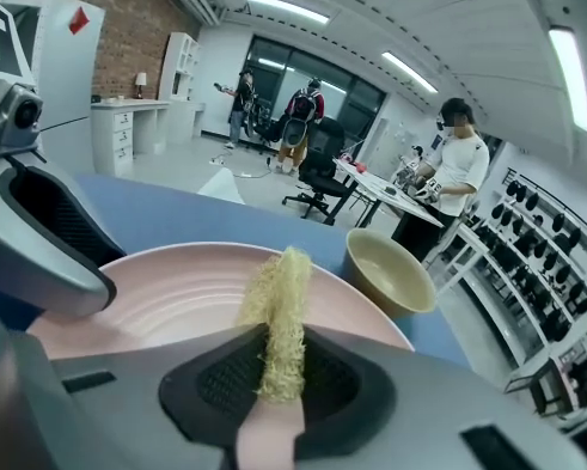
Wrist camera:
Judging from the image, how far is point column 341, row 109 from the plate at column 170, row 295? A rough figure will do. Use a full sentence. The actual distance between point column 341, row 109 and the plate at column 170, row 295 is close to 507cm.
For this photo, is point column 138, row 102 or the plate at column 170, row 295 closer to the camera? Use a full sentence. Between point column 138, row 102 and the plate at column 170, row 295, the one more in the foreground is the plate at column 170, row 295.
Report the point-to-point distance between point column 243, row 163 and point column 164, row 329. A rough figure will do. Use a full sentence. The estimated distance from point column 164, row 329 to point column 243, row 163 is 306cm.
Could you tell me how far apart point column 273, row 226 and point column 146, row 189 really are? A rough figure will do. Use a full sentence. A string stretched from point column 273, row 226 to point column 146, row 189 would measure 19cm.
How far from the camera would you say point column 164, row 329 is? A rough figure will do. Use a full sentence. Point column 164, row 329 sits 9cm from the camera.
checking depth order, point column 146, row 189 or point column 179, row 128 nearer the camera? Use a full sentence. Between point column 146, row 189 and point column 179, row 128, the one that comes first in depth is point column 146, row 189.
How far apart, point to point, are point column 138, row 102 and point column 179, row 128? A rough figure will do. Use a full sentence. Between point column 138, row 102 and point column 179, row 128, the distance is 129cm.
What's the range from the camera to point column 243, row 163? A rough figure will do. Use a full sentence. Along the camera's viewing axis, point column 243, row 163 is 278cm out.
